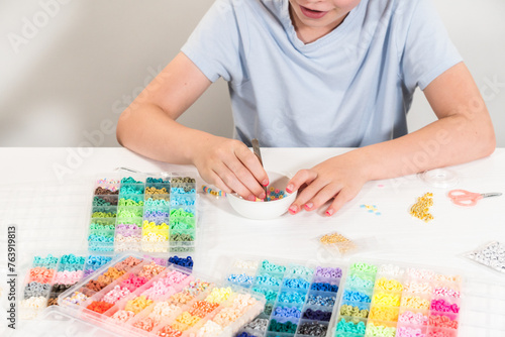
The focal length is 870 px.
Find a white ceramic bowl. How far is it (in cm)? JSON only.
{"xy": [265, 206], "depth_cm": 113.2}
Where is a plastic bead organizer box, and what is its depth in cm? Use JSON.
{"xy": [143, 214], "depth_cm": 114.0}
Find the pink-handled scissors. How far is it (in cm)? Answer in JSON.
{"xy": [469, 197], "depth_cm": 118.4}
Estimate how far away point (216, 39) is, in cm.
137.8
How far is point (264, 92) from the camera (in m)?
1.43
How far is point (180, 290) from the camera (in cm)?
101.0
